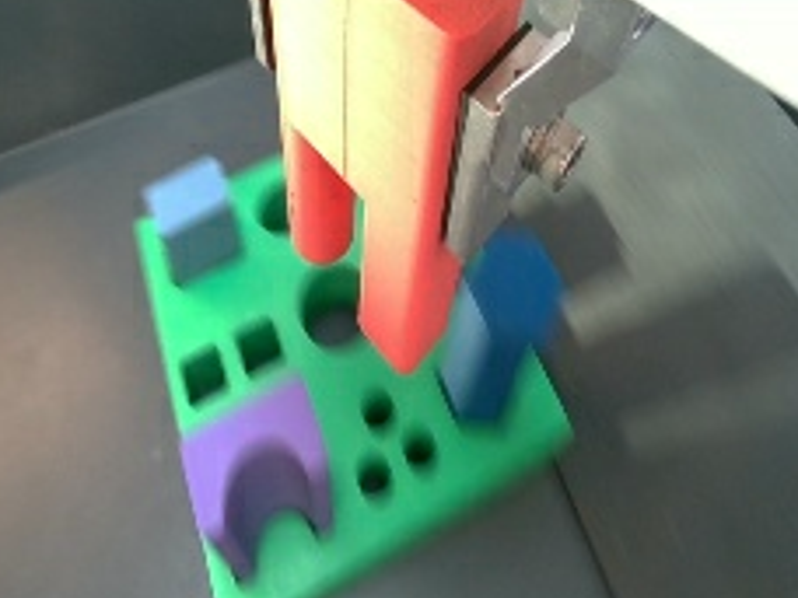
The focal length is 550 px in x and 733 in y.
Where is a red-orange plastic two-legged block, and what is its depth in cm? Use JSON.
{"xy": [386, 5], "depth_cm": 10.5}
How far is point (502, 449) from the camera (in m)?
0.34
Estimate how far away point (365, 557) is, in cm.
31.5
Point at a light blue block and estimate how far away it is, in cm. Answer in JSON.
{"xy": [190, 211], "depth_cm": 35.4}
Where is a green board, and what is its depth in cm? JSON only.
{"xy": [400, 466], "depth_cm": 33.5}
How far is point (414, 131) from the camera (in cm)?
11.5
